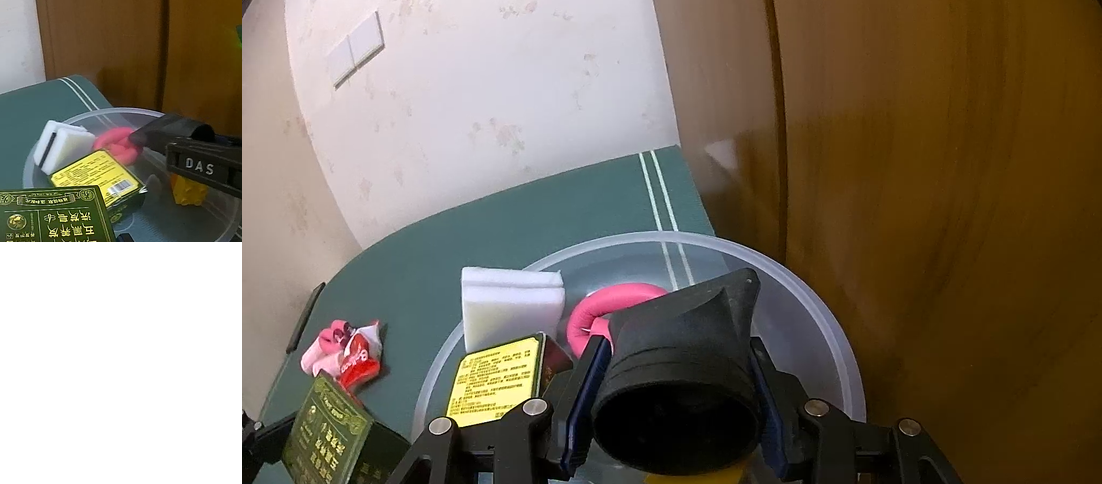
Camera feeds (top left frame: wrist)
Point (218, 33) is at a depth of 0.237 m.
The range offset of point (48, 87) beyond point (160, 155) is 0.082 m.
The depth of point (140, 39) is 0.332 m.
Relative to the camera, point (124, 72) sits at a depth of 0.384 m.
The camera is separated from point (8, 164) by 0.244 m.
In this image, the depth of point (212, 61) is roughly 0.258 m.
